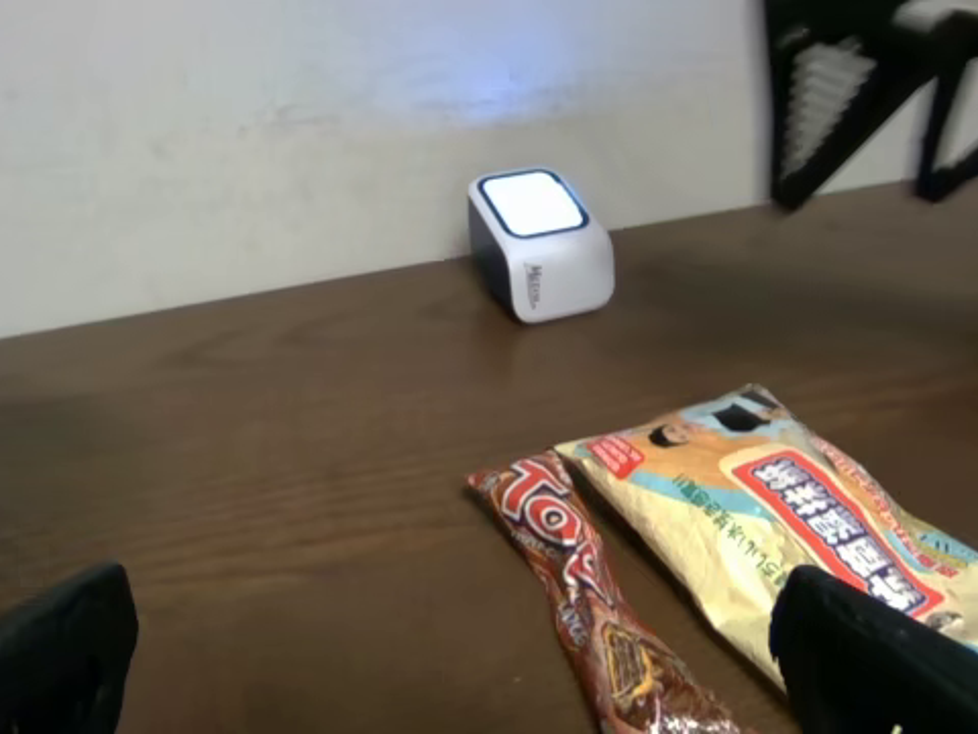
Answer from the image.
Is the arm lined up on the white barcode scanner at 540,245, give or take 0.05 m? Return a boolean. false
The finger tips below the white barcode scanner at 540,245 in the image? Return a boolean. true
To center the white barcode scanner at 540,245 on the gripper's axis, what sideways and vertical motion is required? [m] right 0.068 m / down 0.063 m
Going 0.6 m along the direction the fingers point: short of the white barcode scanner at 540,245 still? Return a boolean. false
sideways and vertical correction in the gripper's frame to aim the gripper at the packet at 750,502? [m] right 0.129 m / down 0.104 m
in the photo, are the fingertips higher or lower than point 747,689 higher
